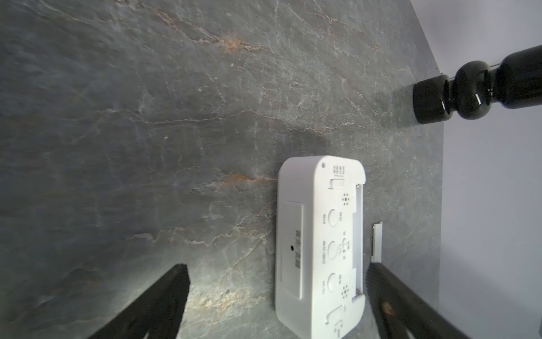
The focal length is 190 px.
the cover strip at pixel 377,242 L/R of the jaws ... right
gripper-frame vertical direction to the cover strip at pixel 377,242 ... down
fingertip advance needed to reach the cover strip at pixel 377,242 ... 14.6 cm
